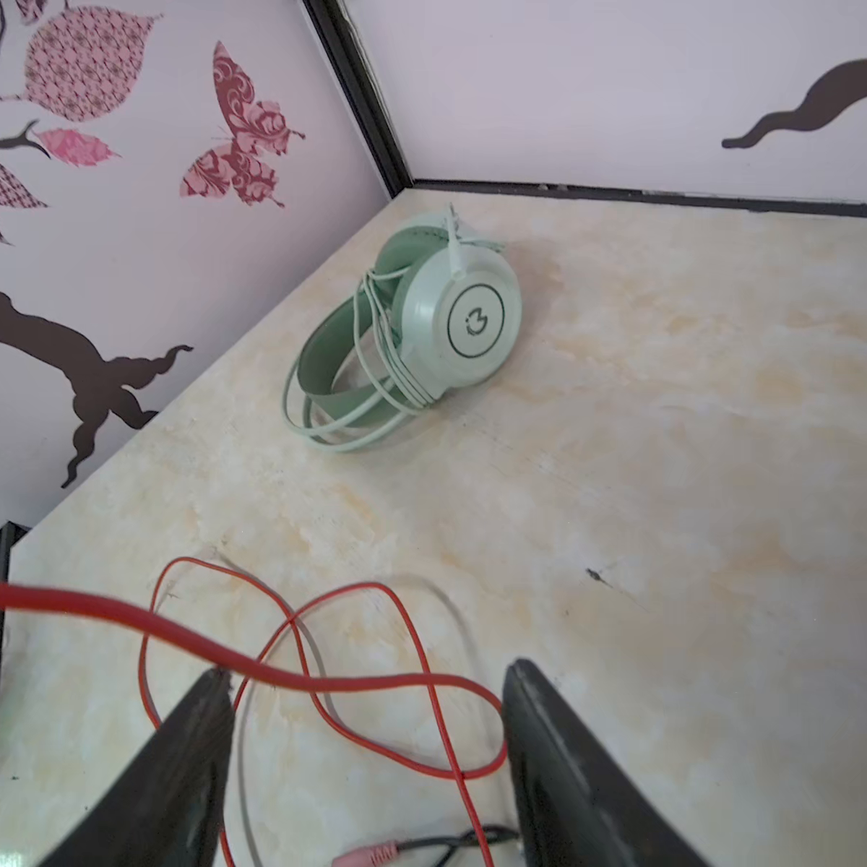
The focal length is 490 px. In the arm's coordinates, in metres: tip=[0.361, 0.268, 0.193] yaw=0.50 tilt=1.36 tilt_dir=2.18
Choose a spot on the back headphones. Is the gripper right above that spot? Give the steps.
Back headphones: pixel (436, 302)
Going straight down, the gripper lands at: (549, 861)
Offset right in the image ≈ 0.019 m (as if seen from straight overhead; perspective puts the point's pixel left of the landing spot)
Offset up in the image ≈ 0.263 m
Image right, in the arm's axes = (cos(yaw), sin(yaw)) = (cos(0.50), sin(0.50)) = (0.878, 0.479)
Image up, in the arm's axes = (-sin(yaw), cos(yaw)) = (-0.479, 0.878)
Move = offset right · image right + offset up · image up = 0.019 · (0.878, 0.479) + 0.263 · (-0.479, 0.878) = (-0.109, 0.240) m
Target = tip + move = (0.361, 0.268) + (-0.109, 0.240) = (0.252, 0.508) m
Length of the move = √((-0.109)² + 0.240²) = 0.264 m
Lined up (within 0.02 m)? 0.264 ≥ 0.02, so no
